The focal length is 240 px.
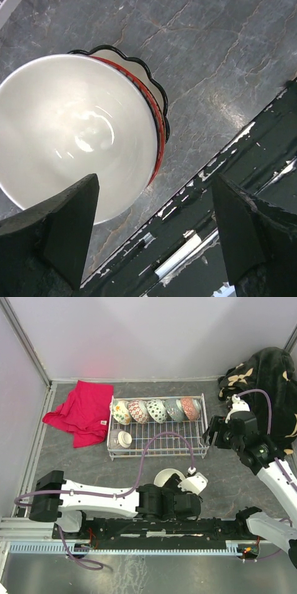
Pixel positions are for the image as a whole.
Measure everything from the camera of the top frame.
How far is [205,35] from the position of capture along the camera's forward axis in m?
0.253

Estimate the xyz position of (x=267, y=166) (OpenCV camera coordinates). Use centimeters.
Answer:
(12.9, 2.0, 25.5)

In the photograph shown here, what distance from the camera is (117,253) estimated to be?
293mm

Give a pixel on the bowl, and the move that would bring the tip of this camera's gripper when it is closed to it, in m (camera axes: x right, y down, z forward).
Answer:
(74, 130), offset (-0.061, -0.033, 0.040)

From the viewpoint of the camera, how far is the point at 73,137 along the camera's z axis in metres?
0.191

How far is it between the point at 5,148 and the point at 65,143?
0.040 meters

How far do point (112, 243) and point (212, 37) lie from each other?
26.1cm

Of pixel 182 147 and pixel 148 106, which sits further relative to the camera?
pixel 182 147

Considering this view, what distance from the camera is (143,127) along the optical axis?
160mm

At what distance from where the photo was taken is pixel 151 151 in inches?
6.19

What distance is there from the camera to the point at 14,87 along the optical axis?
0.519 ft

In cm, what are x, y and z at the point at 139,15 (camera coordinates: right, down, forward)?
(-1.0, -14.5, 26.2)

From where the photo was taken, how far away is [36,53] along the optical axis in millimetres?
283

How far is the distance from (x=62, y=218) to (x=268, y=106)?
0.773 feet

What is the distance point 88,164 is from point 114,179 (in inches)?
1.05

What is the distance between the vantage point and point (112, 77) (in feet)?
0.506

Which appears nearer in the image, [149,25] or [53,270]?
[53,270]

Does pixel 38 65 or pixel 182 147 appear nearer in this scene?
pixel 38 65
